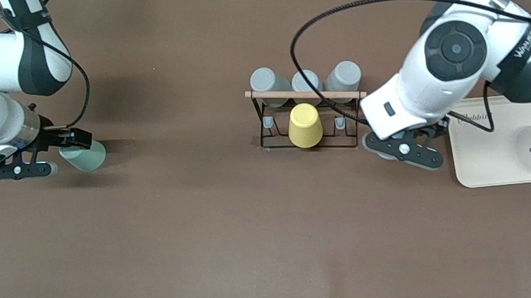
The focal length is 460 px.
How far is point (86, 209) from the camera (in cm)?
105.8
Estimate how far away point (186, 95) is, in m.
1.15
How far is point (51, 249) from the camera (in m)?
1.03
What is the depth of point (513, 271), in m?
1.01
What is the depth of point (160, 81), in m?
1.16
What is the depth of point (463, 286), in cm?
100.1
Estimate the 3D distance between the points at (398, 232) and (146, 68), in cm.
74.8
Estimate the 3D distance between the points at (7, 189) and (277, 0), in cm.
80.2
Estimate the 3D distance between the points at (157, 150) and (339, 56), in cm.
50.8
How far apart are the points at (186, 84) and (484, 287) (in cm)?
85.3
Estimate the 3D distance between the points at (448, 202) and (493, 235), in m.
0.12
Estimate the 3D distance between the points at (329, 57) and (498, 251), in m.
0.62
